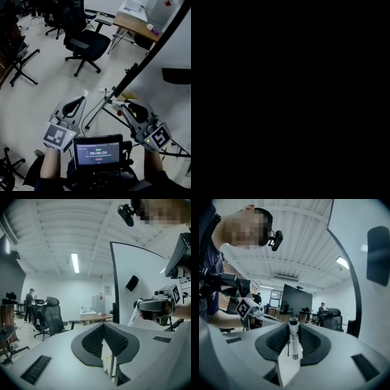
Operator: point (67, 267) further than 1.7 m from cam
Robot: yes
Operator: In three-dimensional space, how far apart are point (113, 296) and point (57, 320)? Use metres.
Robot: 3.22 m
Operator: Would the whiteboard near (134, 298) be farther from the viewpoint than point (113, 296)?
Robot: no
Operator: What distance separates point (118, 309) from the camera? Use metres.
Robot: 0.32 m
Operator: Let me know the depth of point (100, 309). Use metres.
Robot: 2.73 m
Operator: Tell me how far into the scene point (69, 274) sits, measured from the camera. Use metres.
Robot: 3.28 m
